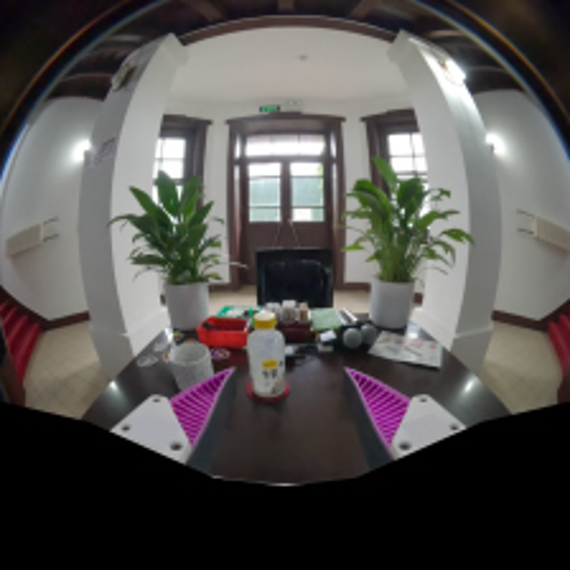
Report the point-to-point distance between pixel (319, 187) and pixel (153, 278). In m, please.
roughly 3.0 meters
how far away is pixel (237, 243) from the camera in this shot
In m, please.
roughly 3.6 meters
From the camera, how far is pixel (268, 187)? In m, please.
roughly 3.6 meters
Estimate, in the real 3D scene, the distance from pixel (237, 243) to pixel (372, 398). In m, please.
roughly 3.7 meters
